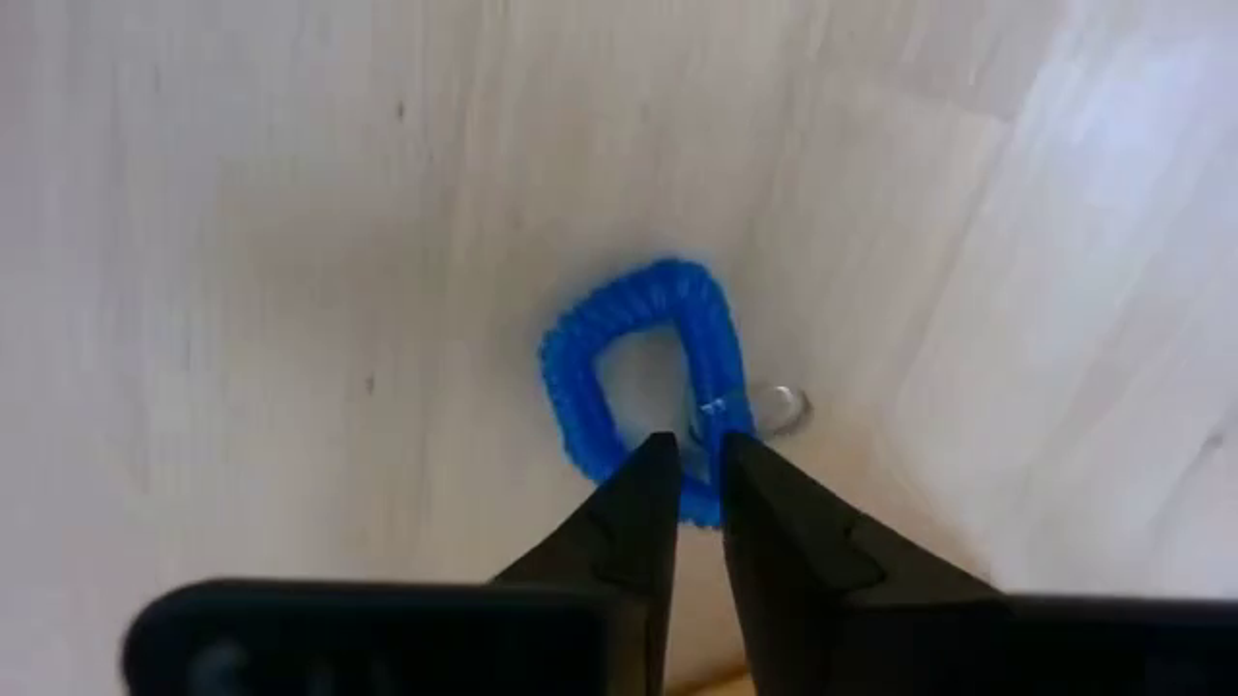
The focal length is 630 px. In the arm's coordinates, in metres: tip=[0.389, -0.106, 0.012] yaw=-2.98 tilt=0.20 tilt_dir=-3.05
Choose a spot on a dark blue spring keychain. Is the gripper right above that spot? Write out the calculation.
Dark blue spring keychain: at (668, 292)
Going straight down, the gripper lands at: (658, 422)
Offset right in the image ≈ 0.000 m
Offset up in the image ≈ 0.028 m
Image right, in the arm's axes = (cos(yaw), sin(yaw)) = (cos(-2.98), sin(-2.98)) = (-0.987, -0.161)
Image up, in the arm's axes = (-sin(yaw), cos(yaw)) = (0.161, -0.987)
Move = offset right · image right + offset up · image up = 0.000 · (-0.987, -0.161) + 0.028 · (0.161, -0.987) = (0.005, -0.028) m
New position = tip + move = (0.389, -0.106) + (0.005, -0.028) = (0.394, -0.134) m
Distance to move = √(0.005² + (-0.028)²) = 0.028 m
Lined up (within 0.02 m)? 0.028 ≥ 0.02, so no
